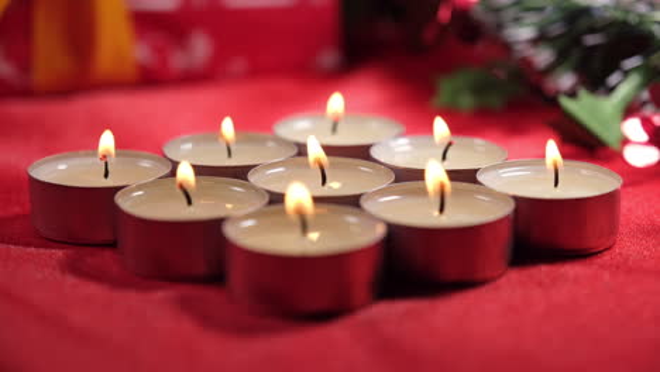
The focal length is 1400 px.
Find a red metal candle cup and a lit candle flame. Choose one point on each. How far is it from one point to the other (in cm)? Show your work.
Red metal candle cup: pixel (303, 261), depth ≈ 31.8 cm
Lit candle flame: pixel (437, 183), depth ≈ 35.2 cm
Gap in the image plane ≈ 3.7 cm
Depth gap = 35.2 − 31.8 = 3.4 cm
Total distance = √(gap in the image plane² + depth gap²) = √(3.7² + 3.4²) = 5.0 cm
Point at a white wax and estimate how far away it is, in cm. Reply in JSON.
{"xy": [319, 237], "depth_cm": 34.1}
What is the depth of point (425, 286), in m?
0.34
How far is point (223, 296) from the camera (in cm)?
33.7
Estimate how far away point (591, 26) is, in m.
0.48
